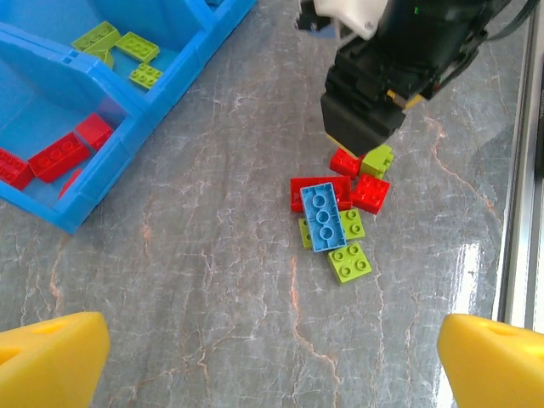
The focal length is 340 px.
In the approach direction, what's the distance between the fingertips and the red lego at (57, 159) in cm?
Along the gripper's pointing direction, the red lego at (57, 159) lies ahead of the fingertips by 31.4 cm.
In gripper-forward terms, how far away is the yellow-green lego at (348, 261) from the tips in cm?
Along the tool axis, the yellow-green lego at (348, 261) sits beyond the tool tip by 19.8 cm.
Tell me the sideways distance I'd have to cover to line up with the yellow-green lego at (348, 261). Measure in cm.
The TCP must translate sideways to align with the yellow-green lego at (348, 261), by 7.4 cm to the right.
